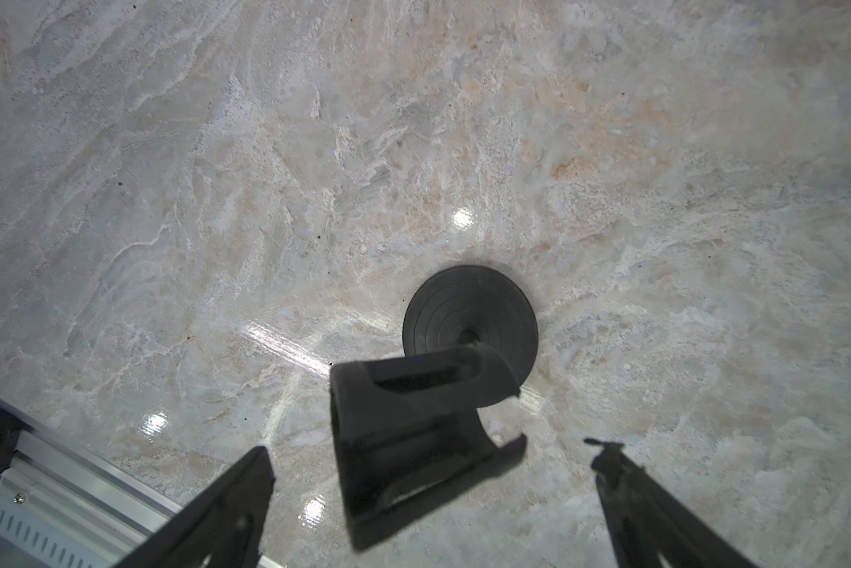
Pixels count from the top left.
If the jaws kept going straight ahead, would they pass within 4.2 cm of the disc at (468, 305)? -> nope
remaining end effector advance to the disc at (468, 305)? -> 17.6 cm
